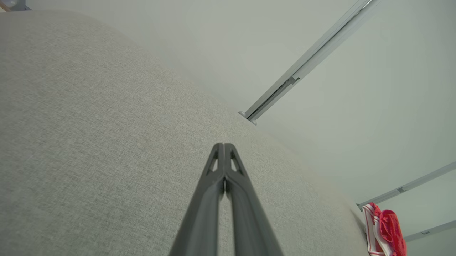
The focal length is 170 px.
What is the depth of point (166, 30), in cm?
64.3
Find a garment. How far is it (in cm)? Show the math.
Location: (387, 244)
Edges: (366, 231), (399, 227)
Span in the image = √((399 - 366)² + (231 - 227)²) = 33 px
Real span ≈ 8.4 cm
Distance from the camera = focal length · real span / span in the image = 170 · 8.4 / 33 = 43.3 cm
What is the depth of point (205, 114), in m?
0.35
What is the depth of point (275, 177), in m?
0.36
